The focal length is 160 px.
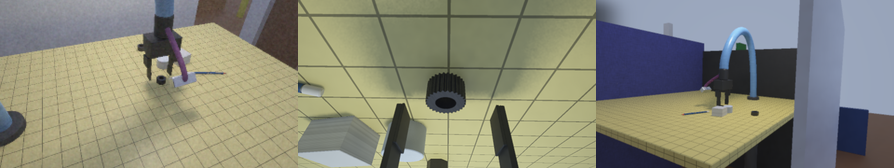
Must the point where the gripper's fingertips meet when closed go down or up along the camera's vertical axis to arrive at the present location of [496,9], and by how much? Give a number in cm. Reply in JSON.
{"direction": "up", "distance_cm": 5.9}

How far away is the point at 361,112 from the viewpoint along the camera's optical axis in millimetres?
163

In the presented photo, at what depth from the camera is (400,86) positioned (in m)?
0.13

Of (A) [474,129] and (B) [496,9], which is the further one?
(A) [474,129]

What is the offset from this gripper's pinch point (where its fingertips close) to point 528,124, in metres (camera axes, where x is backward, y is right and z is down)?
(-0.053, 0.086, 0.023)

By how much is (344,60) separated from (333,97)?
0.176 ft

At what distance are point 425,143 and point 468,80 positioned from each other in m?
0.14

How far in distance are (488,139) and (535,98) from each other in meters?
0.09

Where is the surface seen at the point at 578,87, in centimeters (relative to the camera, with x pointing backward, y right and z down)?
(-12.6, 10.3, 0.3)

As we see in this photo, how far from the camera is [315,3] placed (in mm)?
81

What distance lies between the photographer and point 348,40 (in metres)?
0.10

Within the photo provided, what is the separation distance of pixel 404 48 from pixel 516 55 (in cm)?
7.1

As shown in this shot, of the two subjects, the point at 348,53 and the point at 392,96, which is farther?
the point at 392,96

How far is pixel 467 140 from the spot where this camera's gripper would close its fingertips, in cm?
10.8

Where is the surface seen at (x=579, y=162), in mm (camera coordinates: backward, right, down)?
(-274, 225, 132)

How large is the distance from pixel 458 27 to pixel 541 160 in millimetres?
284

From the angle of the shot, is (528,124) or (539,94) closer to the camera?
(539,94)

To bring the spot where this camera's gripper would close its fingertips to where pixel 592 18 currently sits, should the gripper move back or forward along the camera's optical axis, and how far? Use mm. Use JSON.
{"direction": "back", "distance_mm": 38}

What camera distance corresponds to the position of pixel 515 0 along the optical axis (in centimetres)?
7.8

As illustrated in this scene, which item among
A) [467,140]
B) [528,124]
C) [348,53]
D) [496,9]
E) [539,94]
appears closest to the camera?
[496,9]

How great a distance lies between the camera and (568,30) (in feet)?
0.29

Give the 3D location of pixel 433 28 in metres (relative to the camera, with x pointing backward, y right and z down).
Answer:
(-0.091, -0.007, -0.031)

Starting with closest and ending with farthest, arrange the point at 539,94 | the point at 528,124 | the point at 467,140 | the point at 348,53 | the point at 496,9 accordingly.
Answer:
the point at 496,9 < the point at 348,53 < the point at 539,94 < the point at 528,124 < the point at 467,140

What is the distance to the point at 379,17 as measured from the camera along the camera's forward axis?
0.283 feet

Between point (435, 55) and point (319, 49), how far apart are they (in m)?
0.07

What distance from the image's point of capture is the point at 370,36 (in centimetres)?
9.6

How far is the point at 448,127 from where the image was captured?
18.4cm
